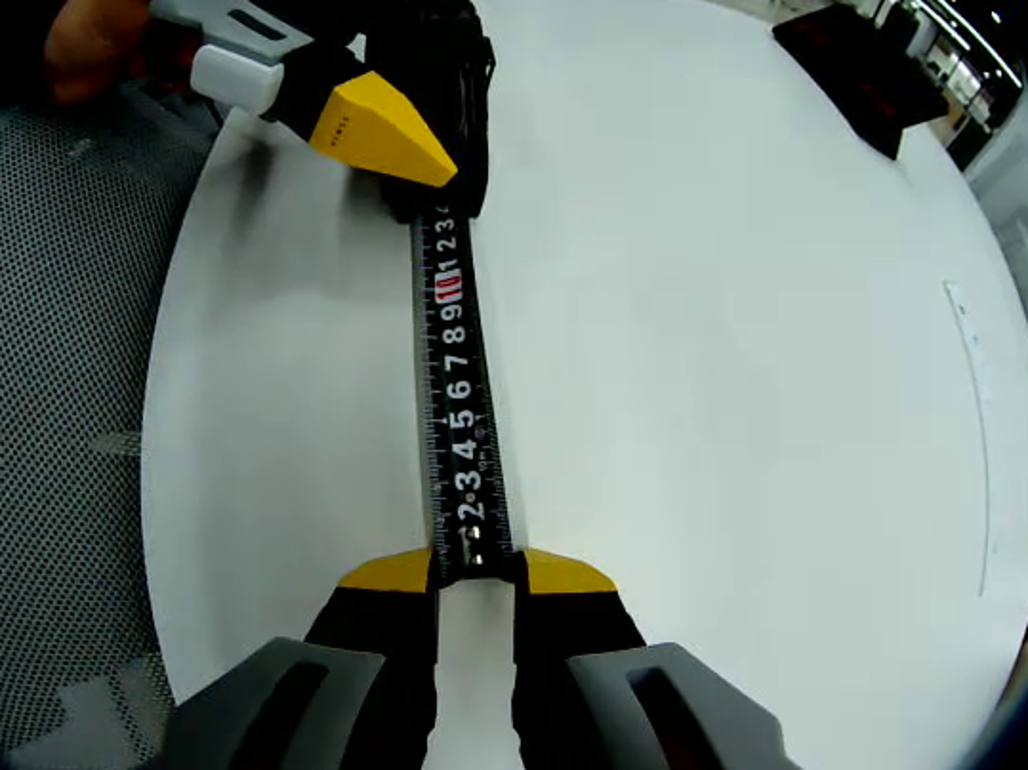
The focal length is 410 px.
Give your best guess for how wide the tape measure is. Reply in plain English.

2.3 cm or so.

